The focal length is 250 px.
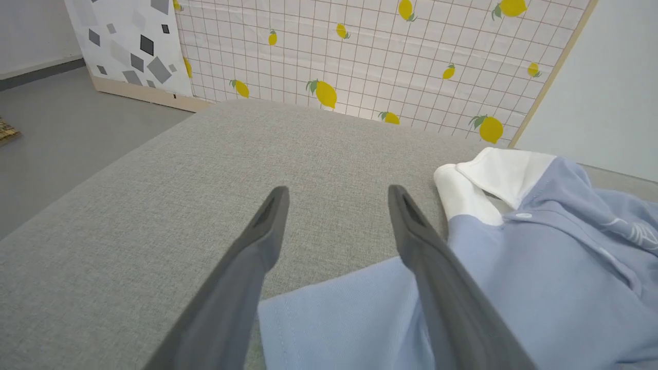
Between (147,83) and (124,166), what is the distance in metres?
1.04

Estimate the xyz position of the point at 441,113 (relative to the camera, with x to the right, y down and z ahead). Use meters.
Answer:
(0.388, -0.207, 0.856)

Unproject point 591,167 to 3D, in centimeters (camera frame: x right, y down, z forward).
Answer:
(109.2, -2.6, 99.1)

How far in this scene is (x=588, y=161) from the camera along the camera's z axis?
3.230 feet

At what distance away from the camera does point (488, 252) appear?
0.19 meters

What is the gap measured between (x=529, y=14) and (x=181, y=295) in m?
0.96

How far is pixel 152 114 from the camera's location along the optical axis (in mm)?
1069

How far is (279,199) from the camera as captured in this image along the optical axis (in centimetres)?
9.9

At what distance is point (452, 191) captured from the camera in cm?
23.9

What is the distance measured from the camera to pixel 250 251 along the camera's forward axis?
0.251ft

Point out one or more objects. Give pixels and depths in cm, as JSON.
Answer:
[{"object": "lemon-print panel", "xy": [385, 51], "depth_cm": 78.5}, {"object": "grey floor", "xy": [51, 112], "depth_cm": 99.6}, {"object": "sleeve", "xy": [333, 308], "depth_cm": 16.5}]

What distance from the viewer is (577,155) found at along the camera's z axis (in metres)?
0.97

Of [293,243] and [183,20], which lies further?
[183,20]

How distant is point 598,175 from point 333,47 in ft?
3.98

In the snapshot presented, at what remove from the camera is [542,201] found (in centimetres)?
21.9

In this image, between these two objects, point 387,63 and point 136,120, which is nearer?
point 387,63

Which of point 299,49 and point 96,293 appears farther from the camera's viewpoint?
point 299,49

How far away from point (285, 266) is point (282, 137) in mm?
188
